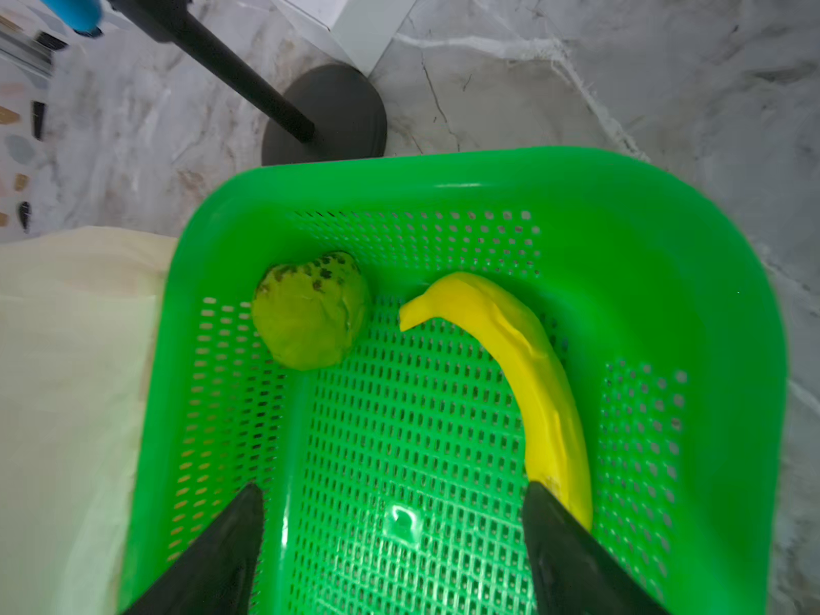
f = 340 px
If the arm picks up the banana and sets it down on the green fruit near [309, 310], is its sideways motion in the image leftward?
yes
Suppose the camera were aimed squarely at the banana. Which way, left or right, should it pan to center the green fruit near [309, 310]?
left
